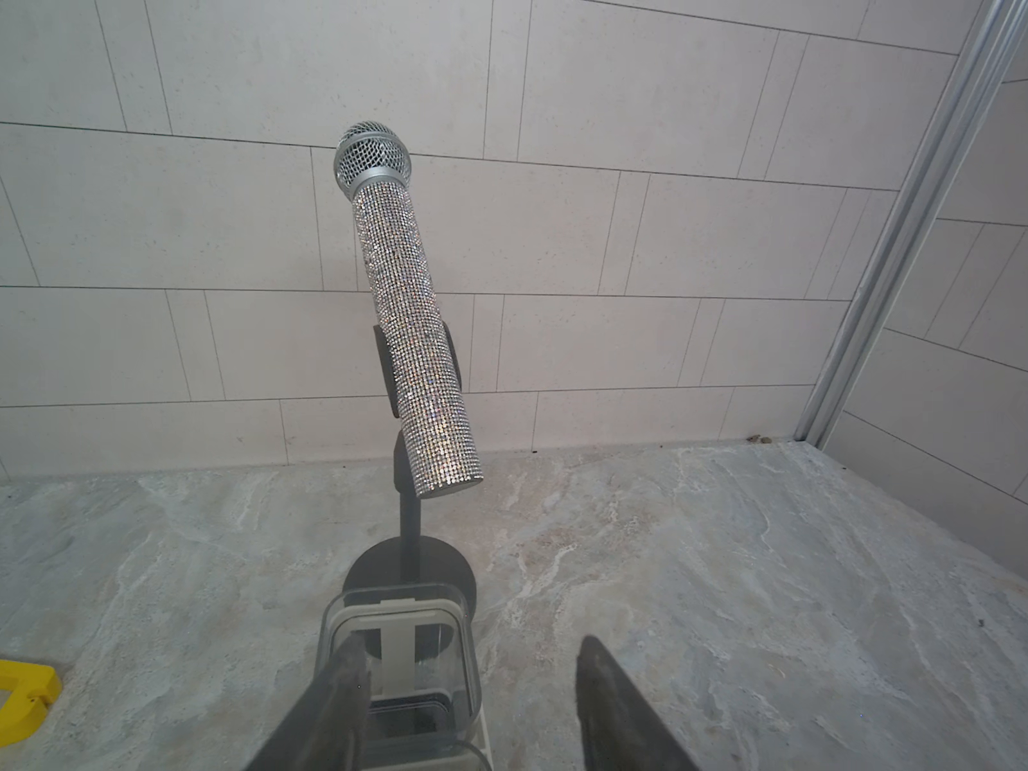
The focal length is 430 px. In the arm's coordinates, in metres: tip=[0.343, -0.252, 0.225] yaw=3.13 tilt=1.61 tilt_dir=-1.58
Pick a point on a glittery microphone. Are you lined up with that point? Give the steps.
Glittery microphone: pixel (415, 319)
Spot straight below the gripper: below the picture
Offset right in the picture: about -0.034 m
Offset up in the picture: about 0.173 m
Picture right, in the arm's axes = (cos(yaw), sin(yaw)) = (cos(3.13), sin(3.13)) = (-1.000, 0.012)
Picture up, in the arm's axes = (-sin(yaw), cos(yaw)) = (-0.012, -1.000)
Move = offset right * picture right + offset up * picture up = -0.034 * (-1.000, 0.012) + 0.173 * (-0.012, -1.000) = (0.032, -0.173) m
Goal = tip + move = (0.343, -0.252) + (0.032, -0.173) = (0.375, -0.425) m
Distance to move = sqrt(0.032^2 + (-0.173)^2) = 0.176 m
Lined up (within 0.02 m)? 0.176 >= 0.02, so no
